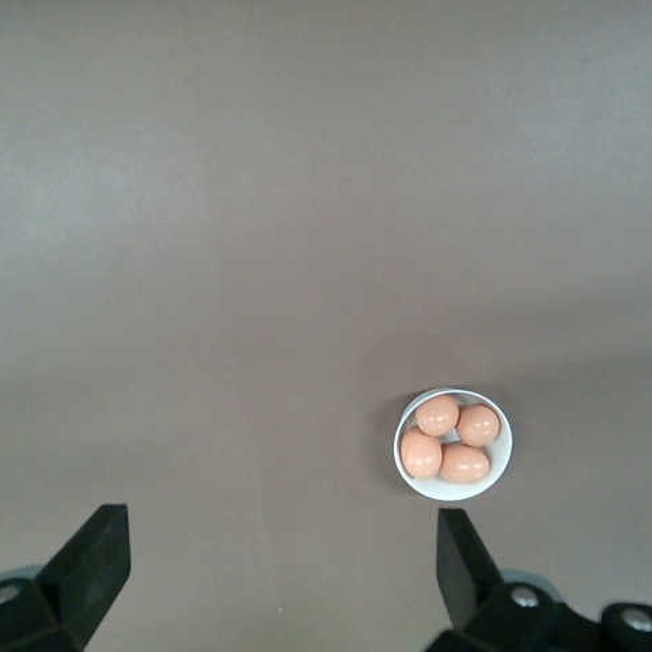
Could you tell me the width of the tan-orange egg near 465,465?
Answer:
46 millimeters.
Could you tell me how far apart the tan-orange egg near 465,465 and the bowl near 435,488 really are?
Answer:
48 millimeters.
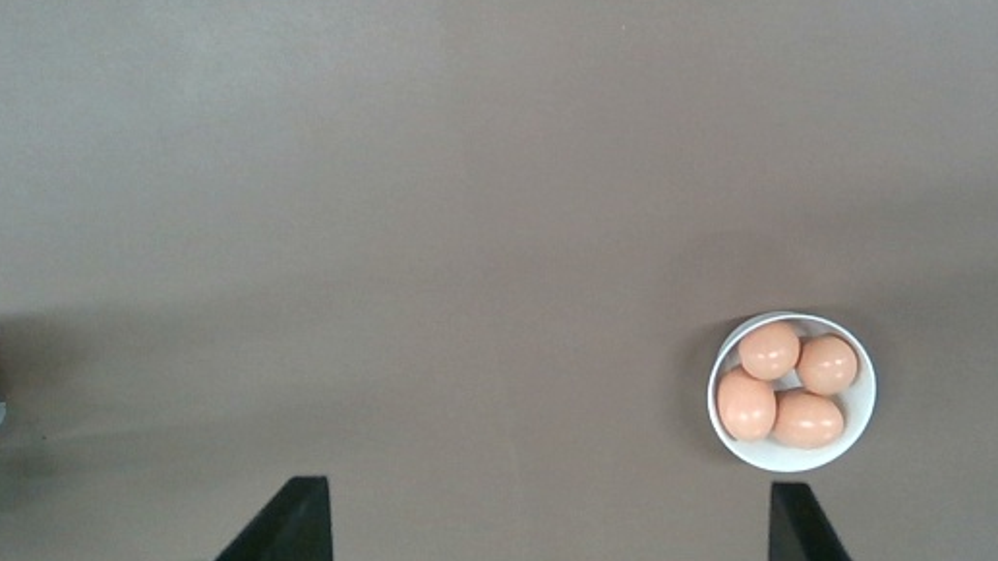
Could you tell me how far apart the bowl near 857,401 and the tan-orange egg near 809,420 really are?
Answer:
50 millimeters.
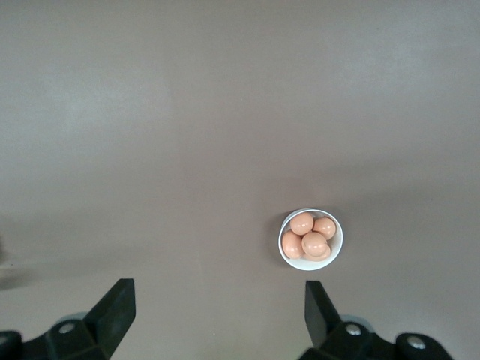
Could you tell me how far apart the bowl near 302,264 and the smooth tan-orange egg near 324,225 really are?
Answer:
83 millimeters.
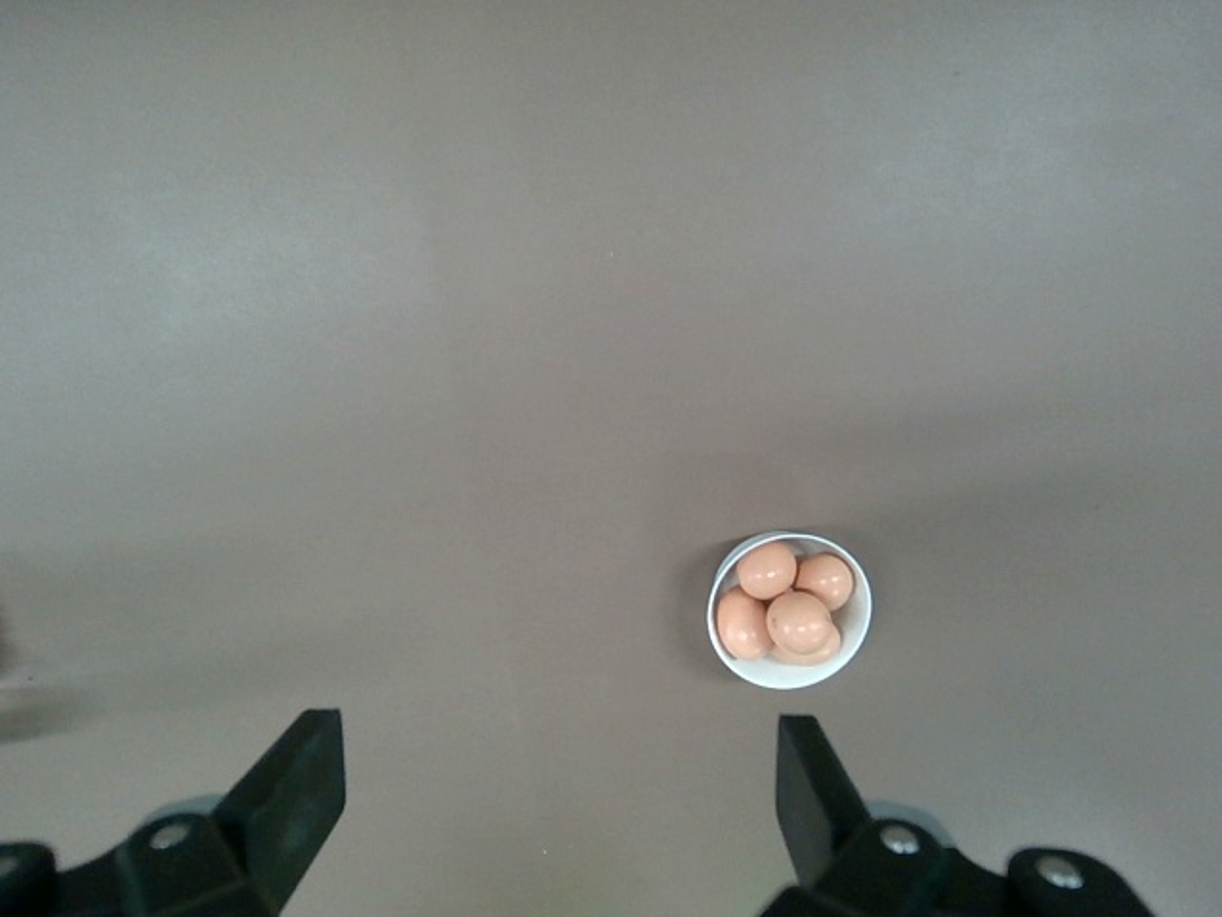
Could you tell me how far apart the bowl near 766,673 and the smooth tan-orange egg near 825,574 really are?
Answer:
84 millimeters.
